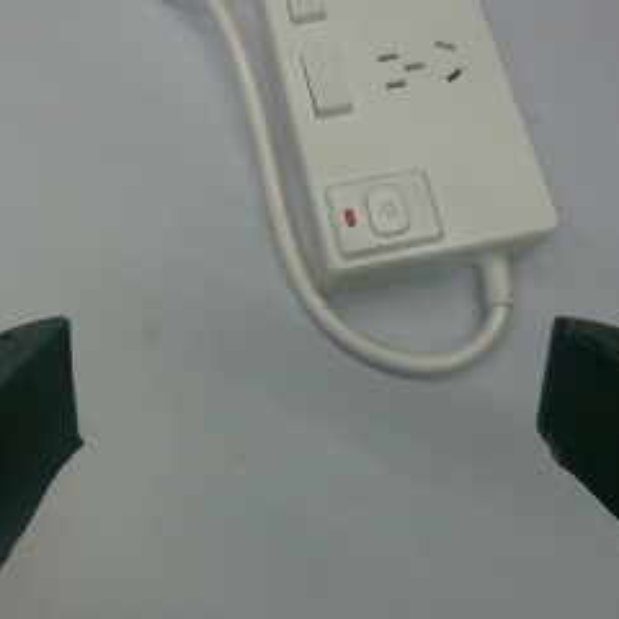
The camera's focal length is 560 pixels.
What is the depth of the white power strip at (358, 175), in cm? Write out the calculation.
Real span ≈ 10.0 cm
Edges: (268, 203), (522, 126)
Span in pixels = √((522 - 268)² + (203 - 126)²) = 265 px
Distance = focal length × real span / span in pixels = 560 × 10.0 / 265 = 21.1 cm
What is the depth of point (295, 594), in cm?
19.2
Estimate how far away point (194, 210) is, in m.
0.232
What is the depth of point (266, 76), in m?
0.247
